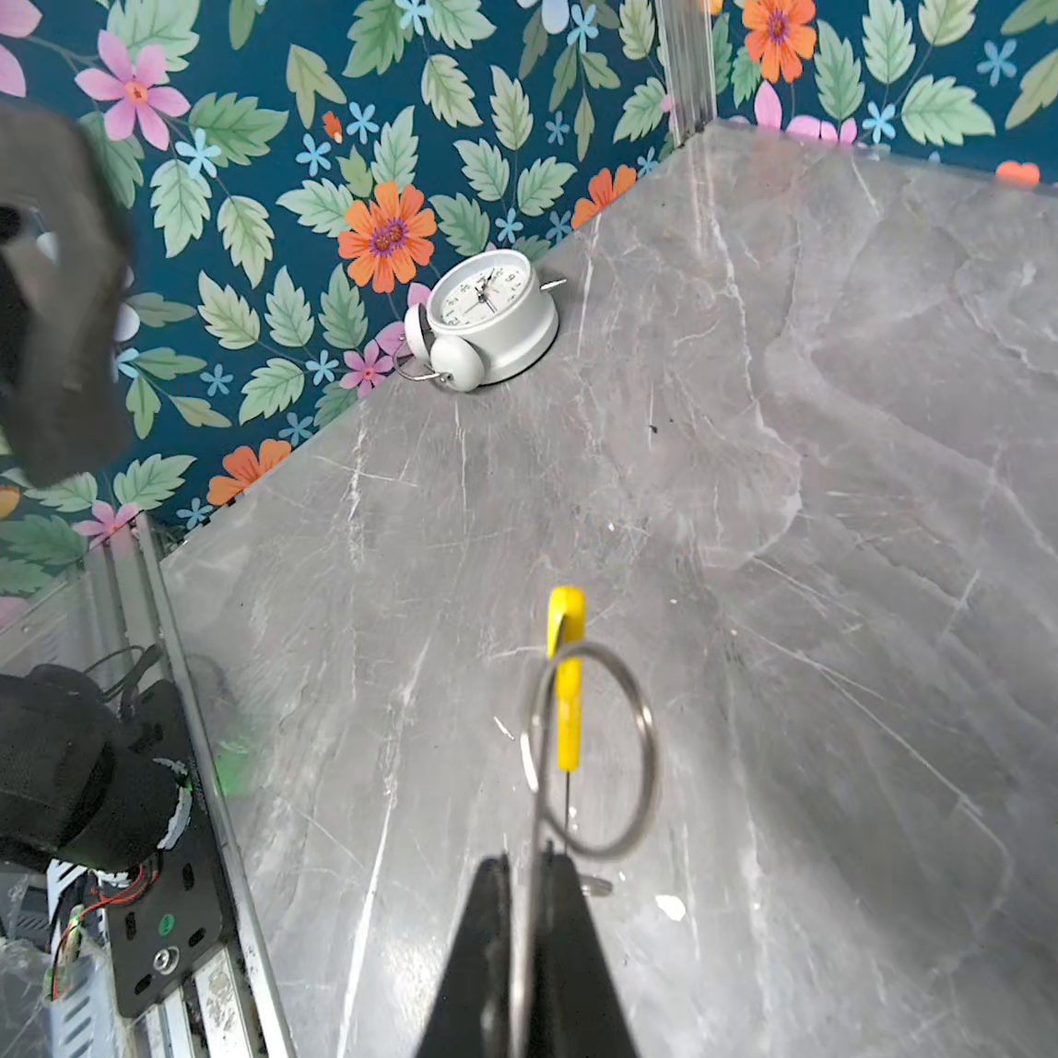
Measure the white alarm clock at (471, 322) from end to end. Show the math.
Real span ≈ 13.4 cm
Opposite edges: (407, 342), (552, 299)
Apparent span = √((552 − 407)² + (342 − 299)²) = 151 px
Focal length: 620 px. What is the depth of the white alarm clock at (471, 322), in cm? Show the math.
Depth = focal length × real span / apparent span = 620 × 13.4 / 151 = 55.0 cm
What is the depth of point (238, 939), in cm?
35.2
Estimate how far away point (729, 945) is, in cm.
27.7
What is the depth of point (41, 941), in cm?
38.5
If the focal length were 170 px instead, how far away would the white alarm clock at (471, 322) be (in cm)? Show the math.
Depth = focal length × real span / apparent span = 170 × 13.4 / 151 = 15.1 cm
